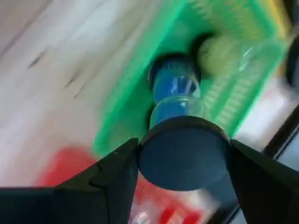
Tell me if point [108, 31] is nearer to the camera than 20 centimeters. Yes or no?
Yes
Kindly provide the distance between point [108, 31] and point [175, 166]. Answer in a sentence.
The direct distance between point [108, 31] and point [175, 166] works out to 11.6 centimeters.
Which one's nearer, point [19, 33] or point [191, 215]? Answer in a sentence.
Point [19, 33] and point [191, 215] differ in depth, and the closer of them is point [19, 33].
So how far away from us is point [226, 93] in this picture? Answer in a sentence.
Point [226, 93] lies at roughly 18.5 centimeters from the camera.
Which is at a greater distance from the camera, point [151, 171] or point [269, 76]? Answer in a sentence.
Checking point [151, 171] against point [269, 76], the farther from the camera turns out to be point [269, 76].
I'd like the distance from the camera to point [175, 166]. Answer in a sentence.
The distance between the lens and point [175, 166] is 9.8 centimeters.
